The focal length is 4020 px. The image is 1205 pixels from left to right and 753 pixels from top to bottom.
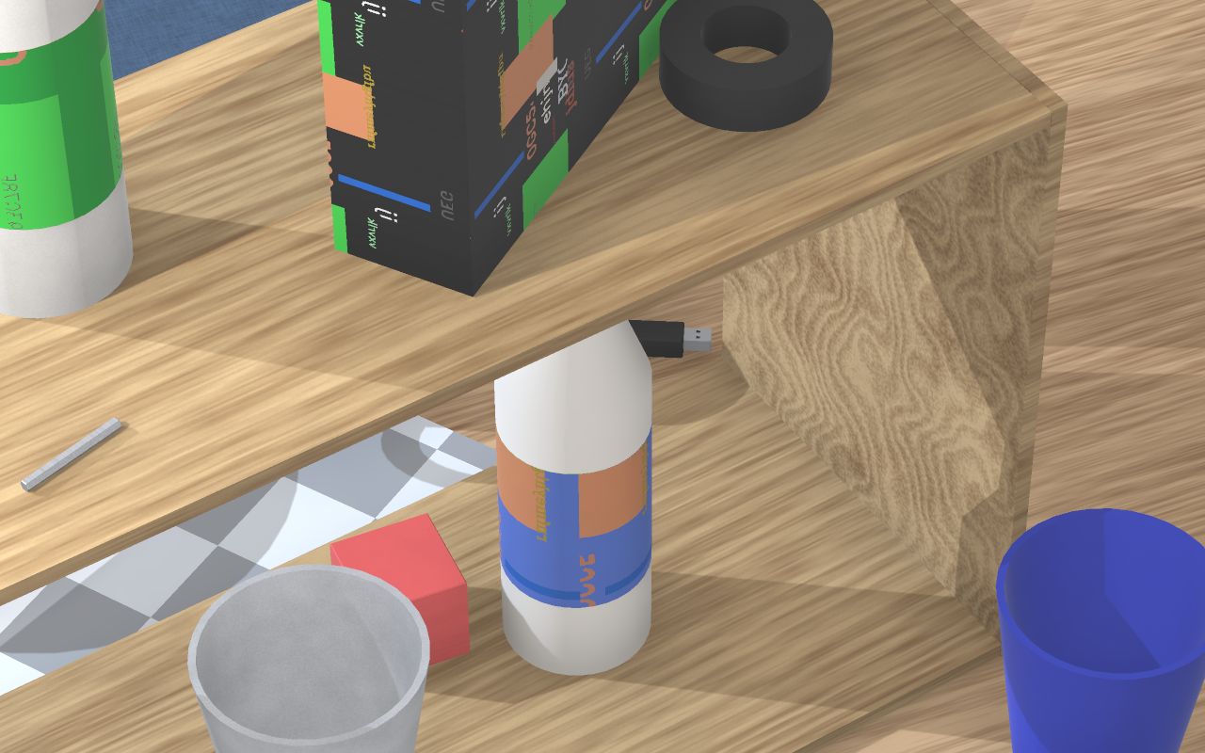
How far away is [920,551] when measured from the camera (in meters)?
1.637

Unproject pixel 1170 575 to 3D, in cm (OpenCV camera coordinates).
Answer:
(21.7, 7.6, 153.8)

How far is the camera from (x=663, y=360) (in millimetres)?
1738

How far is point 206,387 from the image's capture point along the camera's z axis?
1.316 meters

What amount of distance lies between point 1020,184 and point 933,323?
0.370ft

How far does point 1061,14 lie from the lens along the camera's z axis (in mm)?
1904

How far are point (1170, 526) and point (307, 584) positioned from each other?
1.078 ft

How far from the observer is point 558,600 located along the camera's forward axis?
5.145ft

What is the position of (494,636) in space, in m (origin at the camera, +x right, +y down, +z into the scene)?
(-0.043, 0.105, 1.613)

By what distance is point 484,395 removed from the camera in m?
1.723

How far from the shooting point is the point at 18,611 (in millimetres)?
1634

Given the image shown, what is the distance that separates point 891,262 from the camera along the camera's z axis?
61.37 inches

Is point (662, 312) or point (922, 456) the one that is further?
point (662, 312)

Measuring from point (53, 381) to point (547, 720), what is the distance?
0.335 m

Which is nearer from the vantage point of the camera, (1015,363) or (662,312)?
(1015,363)

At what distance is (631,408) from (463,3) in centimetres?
28.7

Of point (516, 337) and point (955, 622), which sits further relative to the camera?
point (955, 622)

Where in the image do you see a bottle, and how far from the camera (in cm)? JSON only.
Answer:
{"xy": [577, 504], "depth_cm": 152.9}
